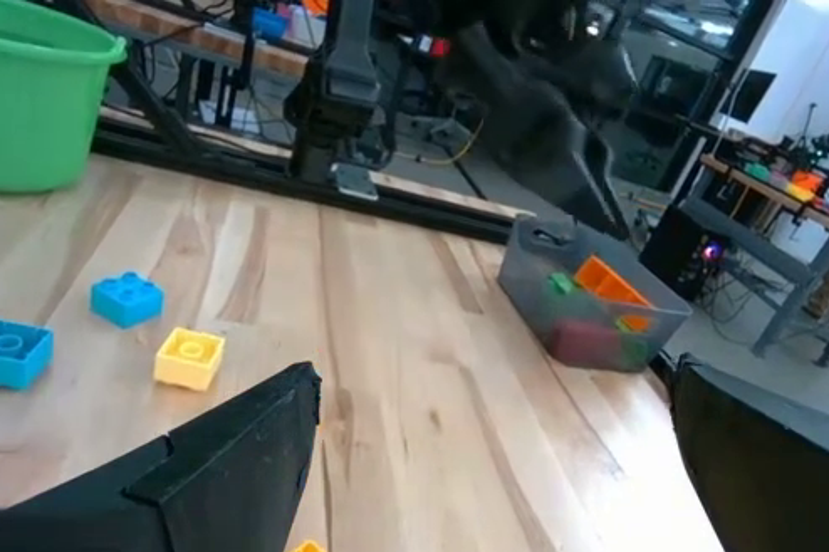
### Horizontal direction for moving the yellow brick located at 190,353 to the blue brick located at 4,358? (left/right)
left

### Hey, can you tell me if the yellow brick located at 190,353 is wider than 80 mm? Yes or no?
No

